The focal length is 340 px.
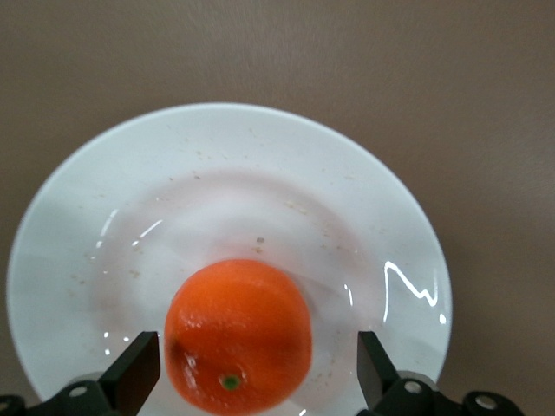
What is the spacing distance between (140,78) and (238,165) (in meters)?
0.070

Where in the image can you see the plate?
(79, 225)

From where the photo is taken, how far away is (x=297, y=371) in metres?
0.156

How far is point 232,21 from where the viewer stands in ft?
0.554

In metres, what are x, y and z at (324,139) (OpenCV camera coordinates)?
(0.020, -0.033, 0.154)

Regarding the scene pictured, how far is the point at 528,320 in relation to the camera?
0.209 meters

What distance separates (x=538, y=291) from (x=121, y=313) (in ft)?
0.827

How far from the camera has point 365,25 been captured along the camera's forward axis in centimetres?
16.8

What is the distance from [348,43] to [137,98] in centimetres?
11.4

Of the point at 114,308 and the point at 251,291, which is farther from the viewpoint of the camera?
the point at 114,308

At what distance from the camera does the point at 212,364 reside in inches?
5.76

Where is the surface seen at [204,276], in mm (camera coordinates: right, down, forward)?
(-37, 31, 162)

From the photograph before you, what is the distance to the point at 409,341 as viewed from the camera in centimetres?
18.8

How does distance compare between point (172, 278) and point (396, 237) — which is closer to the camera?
point (396, 237)

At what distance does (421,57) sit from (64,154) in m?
0.200

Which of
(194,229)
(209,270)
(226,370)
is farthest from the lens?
(194,229)

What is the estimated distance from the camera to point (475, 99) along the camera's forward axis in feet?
0.579

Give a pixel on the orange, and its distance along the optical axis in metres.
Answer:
(238, 334), 0.147 metres

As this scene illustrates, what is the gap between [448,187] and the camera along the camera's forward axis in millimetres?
188
